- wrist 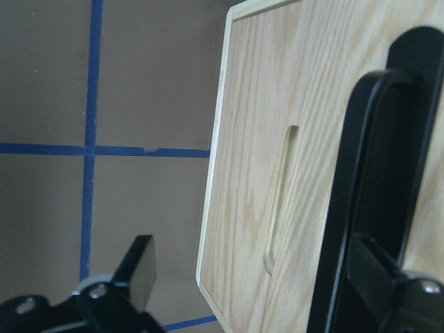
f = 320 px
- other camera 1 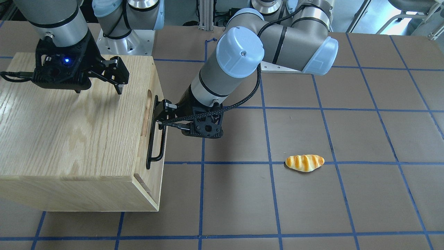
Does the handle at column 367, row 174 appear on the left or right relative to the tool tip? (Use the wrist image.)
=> Right.
